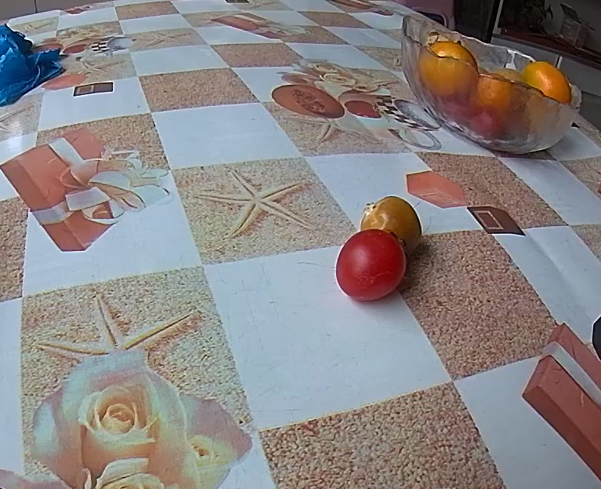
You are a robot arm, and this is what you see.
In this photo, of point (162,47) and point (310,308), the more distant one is point (162,47).
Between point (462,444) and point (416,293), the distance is 2.4 in.
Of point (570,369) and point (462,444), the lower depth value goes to point (462,444).
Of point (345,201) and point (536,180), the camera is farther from point (536,180).
